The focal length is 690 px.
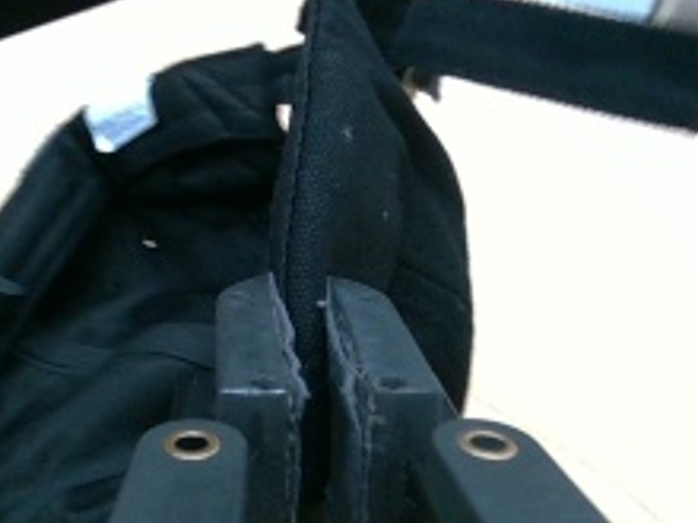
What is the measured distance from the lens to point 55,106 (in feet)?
1.189

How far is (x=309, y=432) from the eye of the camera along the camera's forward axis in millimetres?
90

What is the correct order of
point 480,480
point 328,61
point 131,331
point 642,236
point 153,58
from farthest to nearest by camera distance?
point 153,58, point 642,236, point 131,331, point 328,61, point 480,480

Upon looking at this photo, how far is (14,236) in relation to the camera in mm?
217

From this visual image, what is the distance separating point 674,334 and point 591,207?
7.7 cm

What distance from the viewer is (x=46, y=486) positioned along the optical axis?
0.171 metres

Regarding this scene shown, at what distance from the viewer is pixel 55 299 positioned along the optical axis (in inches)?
8.68

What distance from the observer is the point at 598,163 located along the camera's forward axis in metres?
0.361

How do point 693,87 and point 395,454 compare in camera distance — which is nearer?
point 395,454

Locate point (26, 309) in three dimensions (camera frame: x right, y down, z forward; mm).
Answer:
(-104, 15, 209)

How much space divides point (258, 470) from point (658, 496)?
18.5cm

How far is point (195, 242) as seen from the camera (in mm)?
232

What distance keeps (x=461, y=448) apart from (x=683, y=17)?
5.223 feet

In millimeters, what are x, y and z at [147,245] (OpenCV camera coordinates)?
(-71, -6, 236)

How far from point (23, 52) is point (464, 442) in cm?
42.6

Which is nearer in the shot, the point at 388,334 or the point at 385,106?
the point at 388,334

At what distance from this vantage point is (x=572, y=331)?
10.72 inches

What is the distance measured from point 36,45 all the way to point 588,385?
36.8cm

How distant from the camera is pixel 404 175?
16.6 centimetres

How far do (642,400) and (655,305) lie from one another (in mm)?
50

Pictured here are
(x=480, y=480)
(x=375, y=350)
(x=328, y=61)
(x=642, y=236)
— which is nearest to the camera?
(x=480, y=480)

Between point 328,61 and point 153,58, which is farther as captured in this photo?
point 153,58

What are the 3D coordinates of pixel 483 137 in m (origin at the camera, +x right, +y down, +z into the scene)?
(0.067, -0.063, 0.370)
